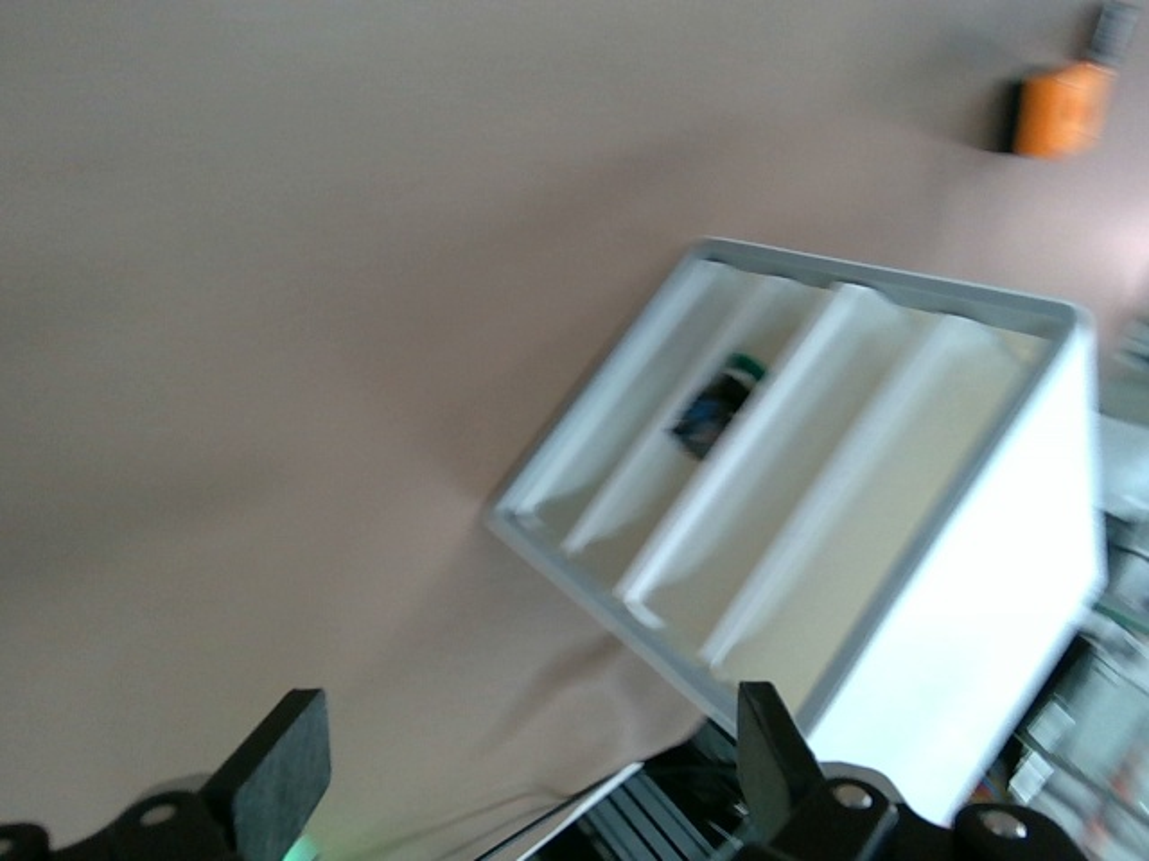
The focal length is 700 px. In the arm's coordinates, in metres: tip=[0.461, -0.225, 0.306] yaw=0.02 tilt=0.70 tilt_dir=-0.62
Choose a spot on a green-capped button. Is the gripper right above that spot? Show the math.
Green-capped button: at (717, 399)
Going straight down, the gripper lands at: (252, 343)
Error right in the picture ≈ 0.271 m
Error up in the picture ≈ -0.072 m
Picture right, in the arm's axes = (cos(yaw), sin(yaw)) = (cos(0.02), sin(0.02)) = (1.000, 0.020)
Picture up, in the arm's axes = (-sin(yaw), cos(yaw)) = (-0.020, 1.000)
Move = error right · picture right + error up · picture up = 0.271 · (1.000, 0.020) + (-0.072) · (-0.020, 1.000) = (0.272, -0.067) m
New position = tip + move = (0.461, -0.225) + (0.272, -0.067) = (0.733, -0.292) m
Length of the move = √(0.272² + (-0.067)²) = 0.280 m
Lined up (within 0.02 m)? 0.280 ≥ 0.02, so no
